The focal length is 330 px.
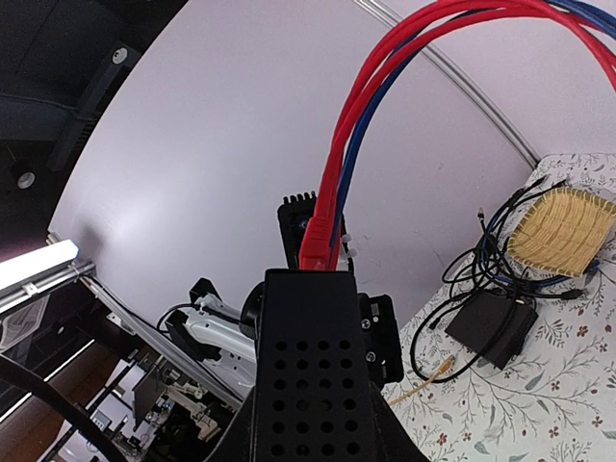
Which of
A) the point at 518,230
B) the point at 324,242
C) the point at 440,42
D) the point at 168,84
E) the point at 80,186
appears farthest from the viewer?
the point at 80,186

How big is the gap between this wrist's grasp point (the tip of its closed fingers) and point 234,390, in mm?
883

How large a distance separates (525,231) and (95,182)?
101.5cm

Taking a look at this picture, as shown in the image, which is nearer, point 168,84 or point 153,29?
point 168,84

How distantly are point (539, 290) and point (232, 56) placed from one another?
2.596 feet

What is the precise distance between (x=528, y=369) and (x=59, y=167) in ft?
10.85

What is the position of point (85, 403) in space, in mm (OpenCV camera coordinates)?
(-3132, 2432, 3386)

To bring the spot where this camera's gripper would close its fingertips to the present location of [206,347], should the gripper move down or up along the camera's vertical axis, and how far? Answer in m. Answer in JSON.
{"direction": "down", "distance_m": 0.128}

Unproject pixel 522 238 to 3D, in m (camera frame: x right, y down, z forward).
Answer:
(0.392, 0.016, 0.518)

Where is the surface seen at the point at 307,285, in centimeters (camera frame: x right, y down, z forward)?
(-0.1, 1.5, 8.8)

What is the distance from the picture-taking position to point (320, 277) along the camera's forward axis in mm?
90

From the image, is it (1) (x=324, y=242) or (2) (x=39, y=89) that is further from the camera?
(2) (x=39, y=89)

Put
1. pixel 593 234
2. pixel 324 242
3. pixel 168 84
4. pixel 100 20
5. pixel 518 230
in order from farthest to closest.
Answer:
pixel 100 20 → pixel 168 84 → pixel 518 230 → pixel 593 234 → pixel 324 242

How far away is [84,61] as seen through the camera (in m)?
2.26

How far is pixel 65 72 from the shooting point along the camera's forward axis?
2.14 m

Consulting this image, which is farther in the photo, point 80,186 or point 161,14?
point 161,14

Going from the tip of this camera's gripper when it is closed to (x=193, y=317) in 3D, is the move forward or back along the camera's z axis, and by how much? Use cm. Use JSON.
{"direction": "forward", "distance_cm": 32.3}

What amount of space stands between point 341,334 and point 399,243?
71.5 centimetres

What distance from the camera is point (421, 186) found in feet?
2.41

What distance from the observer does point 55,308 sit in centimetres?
360.0

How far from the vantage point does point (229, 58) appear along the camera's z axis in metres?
0.69

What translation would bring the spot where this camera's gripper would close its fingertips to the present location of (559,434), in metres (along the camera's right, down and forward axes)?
(0.277, 0.176, 0.147)

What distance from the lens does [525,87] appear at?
1.691ft

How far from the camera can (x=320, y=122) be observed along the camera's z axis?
717mm

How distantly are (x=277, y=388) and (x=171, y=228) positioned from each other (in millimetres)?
782

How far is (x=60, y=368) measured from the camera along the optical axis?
3.52 m

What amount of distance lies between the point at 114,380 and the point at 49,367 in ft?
4.08
